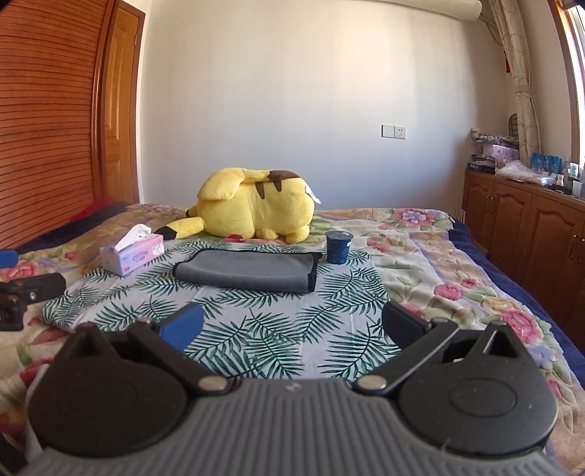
Question: left or right: which way does the grey towel located at (222, 268) go to reach the pink tissue box located at (123, 261)?
Answer: left

Question: Moving the pink tissue box located at (123, 261) horizontally to reach the dark blue cup: right or left?
Answer: right

Question: Hey, can you tell me if the dark blue cup is narrower than 2.9 cm?
Answer: no

